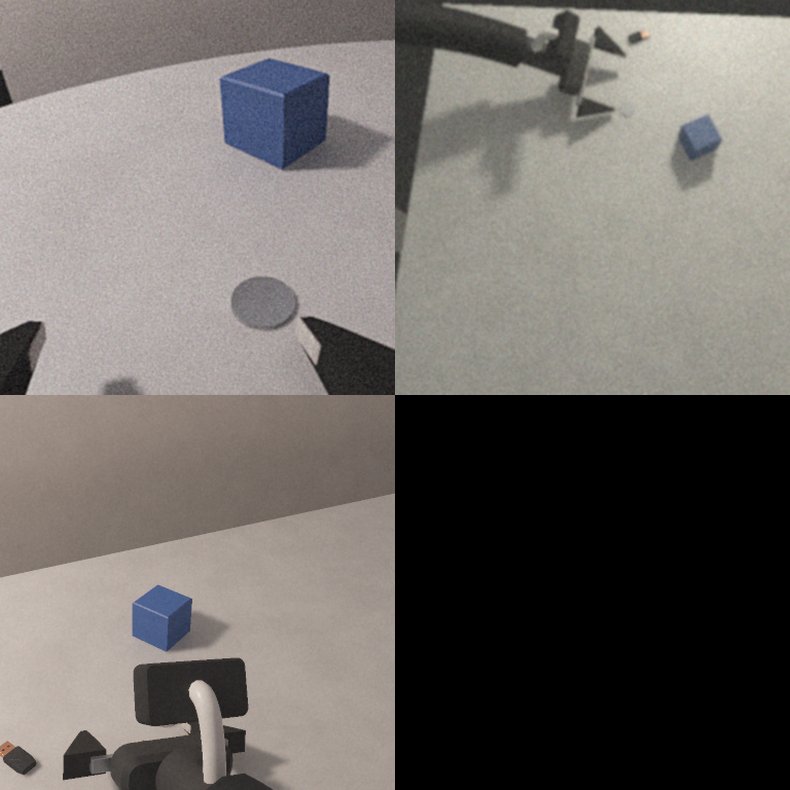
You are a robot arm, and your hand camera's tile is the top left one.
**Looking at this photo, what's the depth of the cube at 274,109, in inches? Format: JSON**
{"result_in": 7.9}

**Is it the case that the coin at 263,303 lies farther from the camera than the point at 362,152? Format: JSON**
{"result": false}

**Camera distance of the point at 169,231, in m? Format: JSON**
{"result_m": 0.187}

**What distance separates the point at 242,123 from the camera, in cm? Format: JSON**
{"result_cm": 22.5}

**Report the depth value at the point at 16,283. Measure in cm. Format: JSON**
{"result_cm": 16.7}

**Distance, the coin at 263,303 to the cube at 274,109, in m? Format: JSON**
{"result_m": 0.103}

